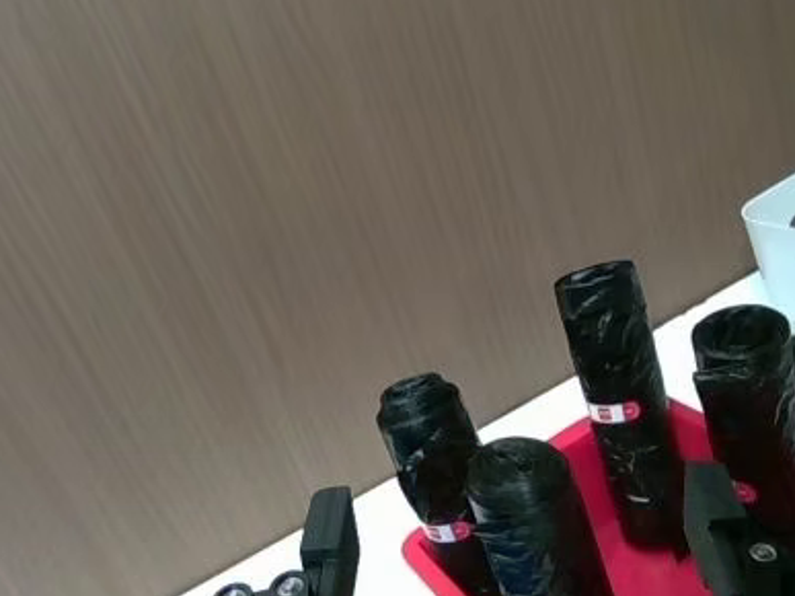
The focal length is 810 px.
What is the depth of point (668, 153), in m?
0.674
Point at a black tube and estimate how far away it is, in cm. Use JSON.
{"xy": [535, 529], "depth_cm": 29.0}
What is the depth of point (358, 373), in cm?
58.3
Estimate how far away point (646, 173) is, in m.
0.667
